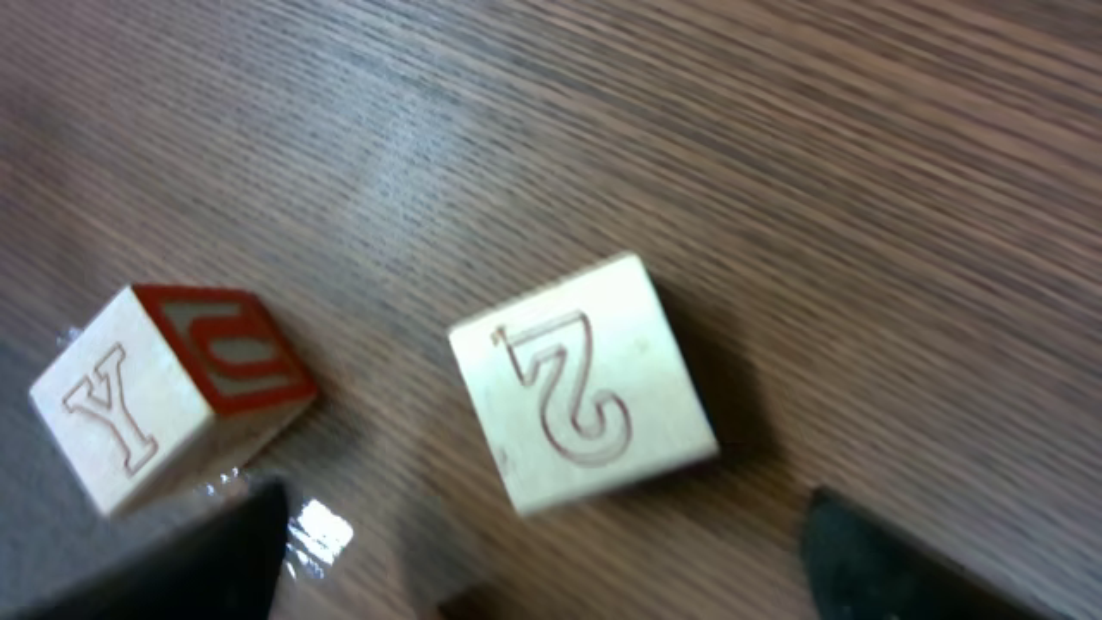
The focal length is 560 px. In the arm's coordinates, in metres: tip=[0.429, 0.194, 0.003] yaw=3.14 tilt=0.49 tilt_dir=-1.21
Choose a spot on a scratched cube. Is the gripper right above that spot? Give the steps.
Scratched cube: at (178, 384)
Spot straight below the gripper: (558, 490)
Error right in the image ≈ -0.060 m
Error up in the image ≈ 0.022 m
Image right, in the arm's axes = (cos(yaw), sin(yaw)) = (cos(3.14), sin(3.14)) = (-1.000, 0.002)
Image up, in the arm's axes = (-sin(yaw), cos(yaw)) = (-0.002, -1.000)
Move = error right * image right + error up * image up = -0.060 * (-1.000, 0.002) + 0.022 * (-0.002, -1.000) = (0.060, -0.022) m
Goal = tip + move = (0.429, 0.194) + (0.060, -0.022) = (0.489, 0.172) m
Length of the move = sqrt(0.060^2 + (-0.022)^2) = 0.064 m
Lined up (within 0.02 m)? 0.064 >= 0.02, so no
